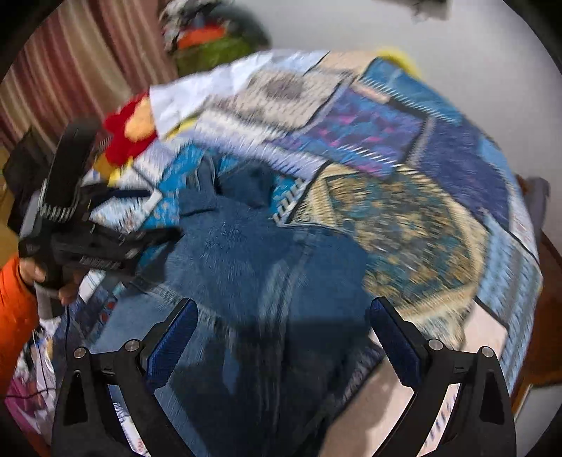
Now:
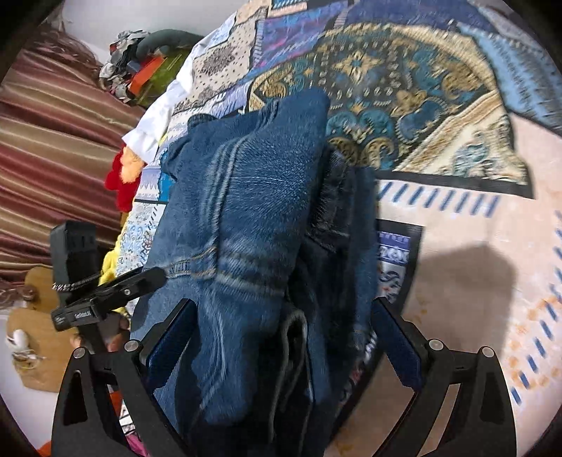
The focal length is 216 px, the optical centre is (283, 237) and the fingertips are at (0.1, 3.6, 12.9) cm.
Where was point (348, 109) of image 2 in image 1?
[387, 257]
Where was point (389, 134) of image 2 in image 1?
[399, 288]
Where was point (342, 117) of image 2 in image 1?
[381, 261]
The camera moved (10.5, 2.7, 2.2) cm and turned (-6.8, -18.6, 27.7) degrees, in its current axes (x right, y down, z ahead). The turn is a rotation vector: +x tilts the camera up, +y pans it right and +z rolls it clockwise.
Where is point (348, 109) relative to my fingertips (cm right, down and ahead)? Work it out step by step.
Match in image 1: (387, 257)
Lens distortion: significant, but it mostly cancels in the depth
With the camera's turn undone = (387, 257) rotated by (6.8, 18.6, -27.7) degrees = (482, 150)
Shift in x = 482 - 348 = 134 px
Pixels from centre = 482 - 283 = 199 px
Depth = (focal length · move right - pixels from centre · move ahead) / shift = (216 · 10.5 - 199 · 2.2) / 134 = (2268 - 437.8) / 134 = 1830.2 / 134 = 13.7 cm
Right of the camera ≈ 4.9 cm
Down from the camera ≈ -9.6 cm
From the fingertips = (right, down, depth) - fingertips = (4.9, -9.6, 13.7) - (0.1, 3.6, 12.9) = (4.8, -13.2, 0.8) cm
Would closing now pinch that exact spot? no
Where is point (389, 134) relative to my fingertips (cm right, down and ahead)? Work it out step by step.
Match in image 1: (399, 288)
Lens distortion: too large to triangulate
Depth ≈ 11.8 cm
Right of the camera ≈ 7.0 cm
Down from the camera ≈ -6.7 cm
From the fingertips = (right, down, depth) - fingertips = (7.0, -6.7, 11.8) - (0.1, 3.6, 12.9) = (6.9, -10.3, -1.1) cm
Would closing now pinch that exact spot? no
